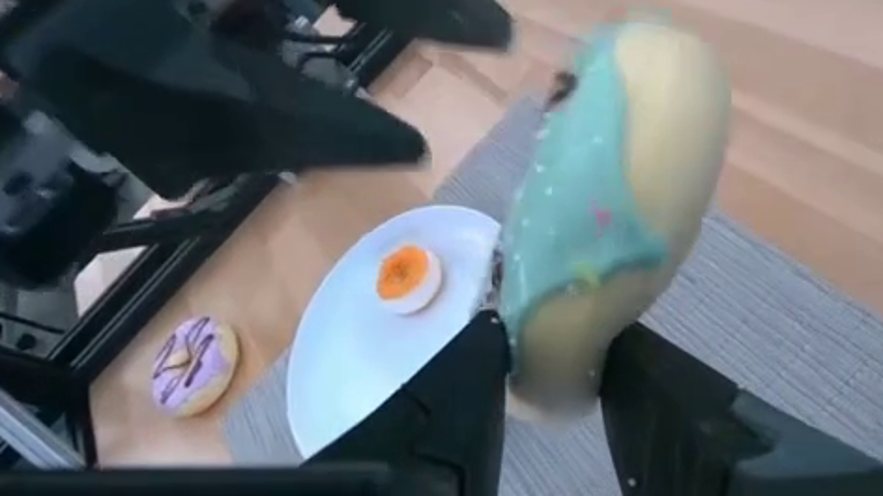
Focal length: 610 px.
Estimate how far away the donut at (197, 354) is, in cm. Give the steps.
Physical size ≈ 7.9 cm
Edges: (170, 415), (216, 323)
Size in pixels = √((216 − 170)² + (415 − 323)²) = 103 px
Depth = focal length × physical size / size in pixels = 610 × 7.9 / 103 = 46.8 cm
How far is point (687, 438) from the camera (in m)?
0.066
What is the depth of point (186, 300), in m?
0.598
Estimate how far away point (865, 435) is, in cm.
27.2
